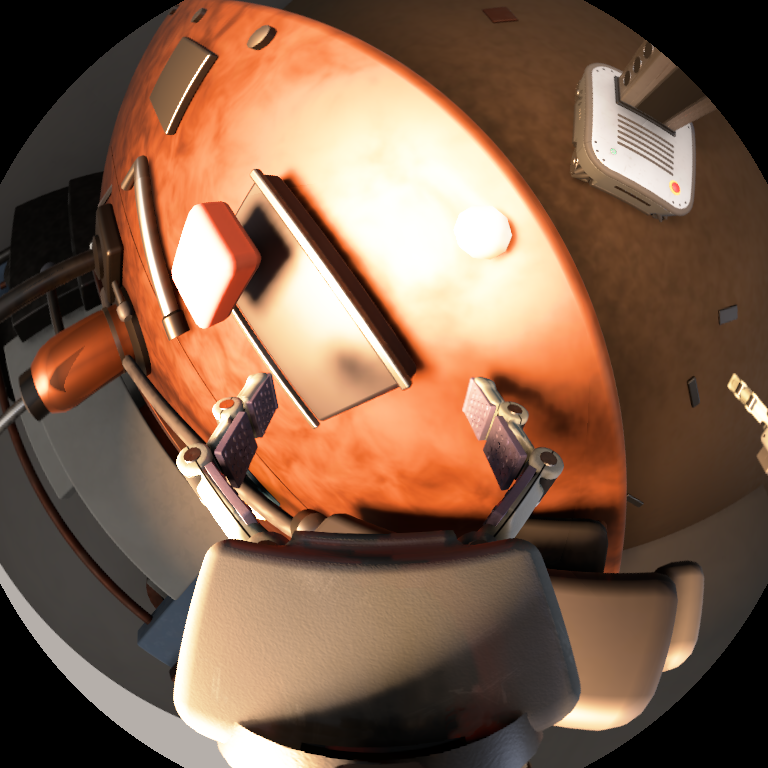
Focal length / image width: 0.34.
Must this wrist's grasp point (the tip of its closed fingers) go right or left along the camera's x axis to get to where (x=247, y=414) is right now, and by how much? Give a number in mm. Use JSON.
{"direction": "left", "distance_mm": 57}

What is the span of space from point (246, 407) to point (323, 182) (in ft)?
0.49

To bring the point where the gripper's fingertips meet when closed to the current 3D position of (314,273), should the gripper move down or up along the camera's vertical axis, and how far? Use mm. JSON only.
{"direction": "up", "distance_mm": 72}

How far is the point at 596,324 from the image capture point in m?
0.11

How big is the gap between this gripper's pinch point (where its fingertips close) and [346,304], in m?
0.05

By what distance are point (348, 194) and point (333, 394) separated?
0.461 ft

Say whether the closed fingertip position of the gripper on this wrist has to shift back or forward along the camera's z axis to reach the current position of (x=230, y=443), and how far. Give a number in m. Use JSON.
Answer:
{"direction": "back", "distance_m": 0.053}

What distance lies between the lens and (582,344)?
0.12 meters

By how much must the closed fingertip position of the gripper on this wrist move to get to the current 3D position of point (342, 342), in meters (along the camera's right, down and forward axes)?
(-0.020, -0.030, 0.024)

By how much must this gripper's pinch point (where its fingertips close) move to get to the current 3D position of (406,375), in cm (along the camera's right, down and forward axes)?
(2.0, -0.9, 1.2)

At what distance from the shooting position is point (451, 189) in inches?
4.37

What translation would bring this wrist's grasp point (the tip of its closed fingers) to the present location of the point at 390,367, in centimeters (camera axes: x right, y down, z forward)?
(1.1, -1.3, 0.9)

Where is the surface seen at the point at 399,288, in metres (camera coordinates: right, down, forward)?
(0.010, -0.059, 0.155)

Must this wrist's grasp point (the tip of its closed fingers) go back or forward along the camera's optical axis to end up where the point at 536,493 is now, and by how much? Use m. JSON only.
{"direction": "back", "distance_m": 0.063}

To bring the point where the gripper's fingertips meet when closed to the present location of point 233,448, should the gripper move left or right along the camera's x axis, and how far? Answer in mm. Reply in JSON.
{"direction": "left", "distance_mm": 52}

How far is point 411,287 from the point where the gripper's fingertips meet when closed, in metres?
0.07

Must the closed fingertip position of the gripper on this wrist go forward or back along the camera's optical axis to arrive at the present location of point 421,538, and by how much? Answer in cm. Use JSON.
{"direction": "back", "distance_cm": 8.9}

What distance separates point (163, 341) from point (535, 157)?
1.22 meters

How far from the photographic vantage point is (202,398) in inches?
15.12

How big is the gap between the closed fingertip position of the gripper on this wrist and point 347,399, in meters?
0.05
